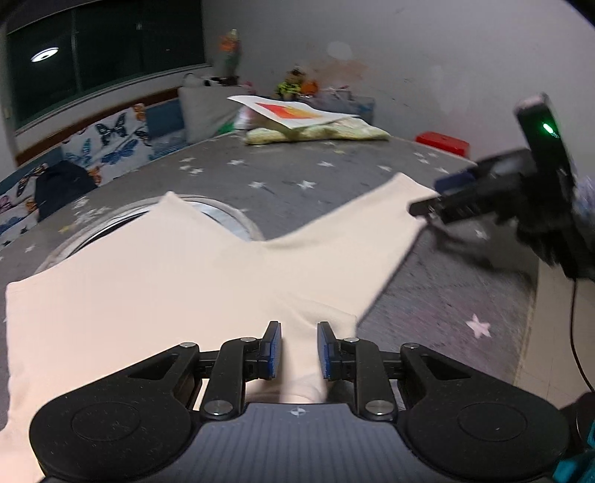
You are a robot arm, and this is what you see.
depth at the grey star-printed table at (298,175) (millimeters) ... 391
depth of the cream long-sleeved garment at (156,275) (millimeters) ... 232
measured depth of point (143,133) (millimeters) ... 1426
direct distance point (143,133)–the cream long-sleeved garment at (156,275) (millimeters) ... 1698
